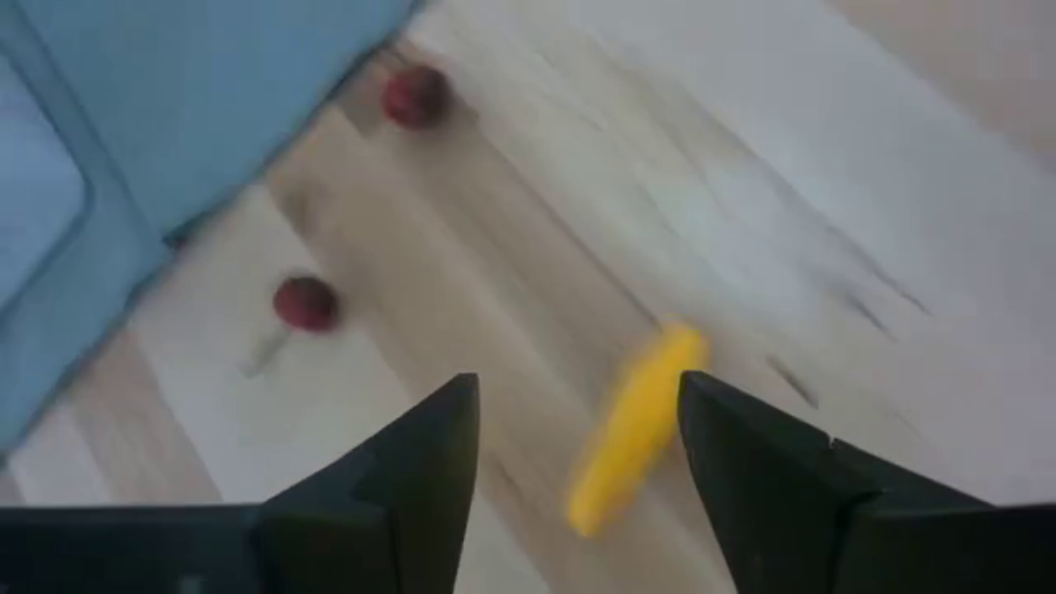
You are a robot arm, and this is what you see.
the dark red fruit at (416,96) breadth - 22 millimetres
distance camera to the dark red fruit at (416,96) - 179 millimetres
